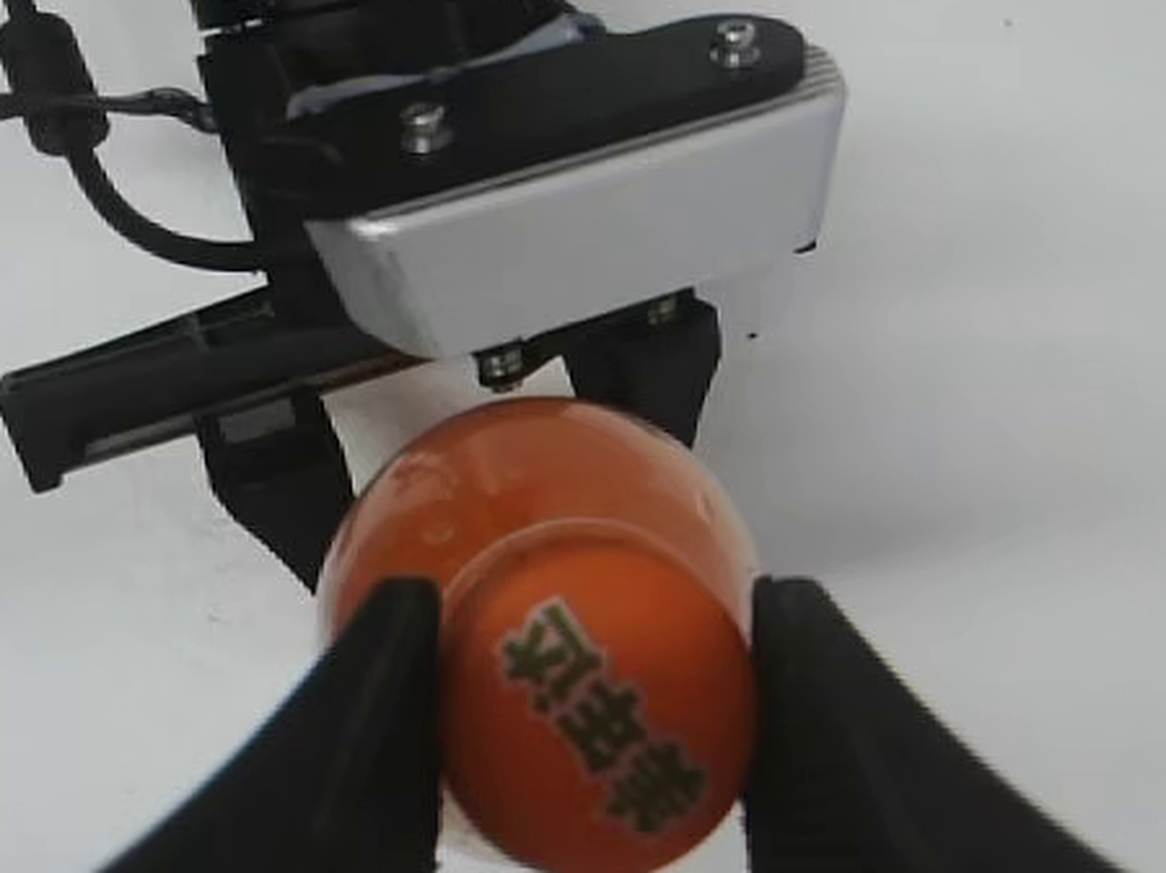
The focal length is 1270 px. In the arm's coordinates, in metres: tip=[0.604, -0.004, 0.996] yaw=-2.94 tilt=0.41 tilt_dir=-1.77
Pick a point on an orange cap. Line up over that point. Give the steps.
Orange cap: pixel (602, 711)
Where the gripper would land: (600, 681)
Error right in the picture ≈ -0.002 m
Error up in the picture ≈ 0.000 m
Picture right, in the arm's axes = (cos(yaw), sin(yaw)) = (cos(-2.94), sin(-2.94)) = (-0.980, -0.200)
Picture up, in the arm's axes = (-sin(yaw), cos(yaw)) = (0.200, -0.980)
Move = error right × picture right + error up × picture up = -0.002 × (-0.980, -0.200) + 0.000 × (0.200, -0.980) = (0.002, 0.000) m
Goal = tip + move = (0.604, -0.004) + (0.002, 0.000) = (0.606, -0.004) m
Distance to move = √(0.002² + 0.000²) = 0.002 m
Lined up before moving (within 0.02 m)? 0.002 < 0.02, so yes
